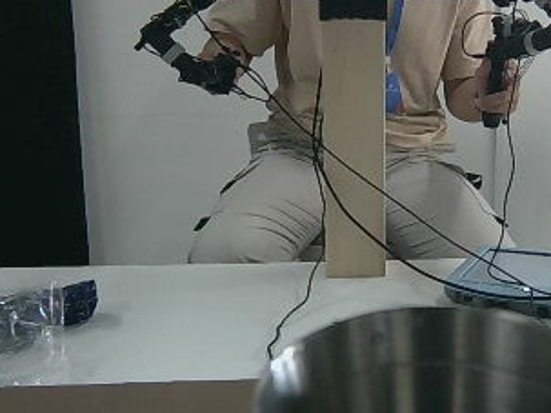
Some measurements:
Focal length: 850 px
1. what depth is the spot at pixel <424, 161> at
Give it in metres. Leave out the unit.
1.676
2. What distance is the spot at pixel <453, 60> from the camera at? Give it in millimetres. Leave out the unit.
1705
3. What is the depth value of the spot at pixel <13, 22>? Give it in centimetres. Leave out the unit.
243.3
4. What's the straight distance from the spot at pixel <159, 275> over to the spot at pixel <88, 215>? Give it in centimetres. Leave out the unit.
132.7
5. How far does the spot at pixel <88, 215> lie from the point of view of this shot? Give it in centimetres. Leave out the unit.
263.1
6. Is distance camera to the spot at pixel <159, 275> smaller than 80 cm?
No.
